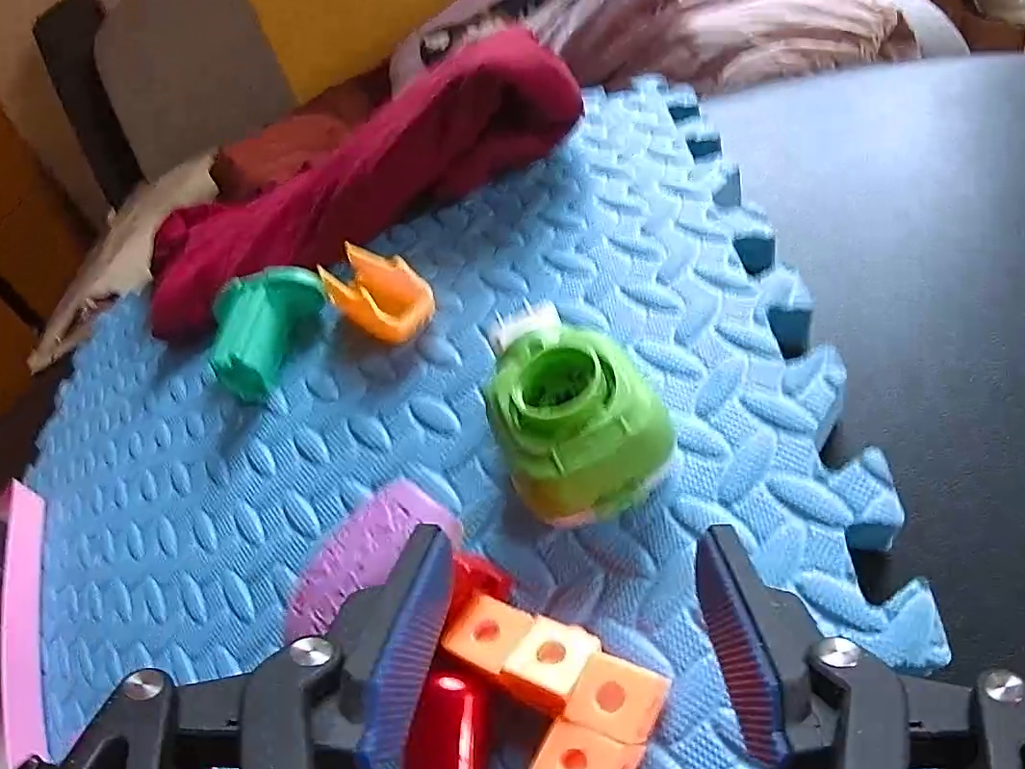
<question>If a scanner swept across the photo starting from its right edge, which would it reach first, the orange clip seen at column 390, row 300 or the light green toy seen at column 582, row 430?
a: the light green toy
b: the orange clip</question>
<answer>a</answer>
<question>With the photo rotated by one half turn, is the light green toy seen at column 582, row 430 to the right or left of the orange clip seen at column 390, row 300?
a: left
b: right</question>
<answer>a</answer>
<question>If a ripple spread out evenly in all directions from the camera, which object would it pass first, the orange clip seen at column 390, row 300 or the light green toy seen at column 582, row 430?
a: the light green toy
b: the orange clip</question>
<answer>a</answer>
